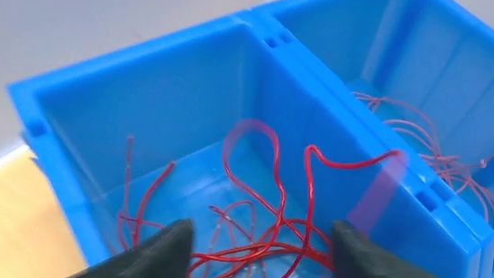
> Which way is the blue bin at (378, 32) from the fingertips, left or right, and how far? Give it in centimetres. Use a full sentence.
Seen from the wrist camera, the blue bin at (378, 32) is offset from the fingertips by 10.1 centimetres right.
> How much further along its pointing direction must the tool tip go to reach the level of the blue bin at (378, 32)? Give it in centimetres. Use a full sentence.
The axial distance from the jaws to the blue bin at (378, 32) is 23.1 centimetres.
